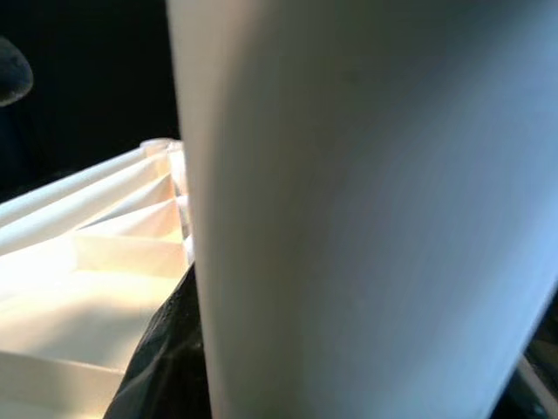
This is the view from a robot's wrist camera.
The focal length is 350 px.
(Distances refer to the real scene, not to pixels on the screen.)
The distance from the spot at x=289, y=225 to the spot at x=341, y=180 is 0.010 m.
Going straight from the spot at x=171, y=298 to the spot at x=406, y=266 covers 0.045 m.
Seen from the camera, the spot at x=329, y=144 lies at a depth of 0.047 m.
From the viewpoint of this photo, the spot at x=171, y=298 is 0.069 m away.
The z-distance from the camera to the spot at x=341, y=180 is 0.049 m.
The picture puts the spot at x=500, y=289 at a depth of 0.056 m.
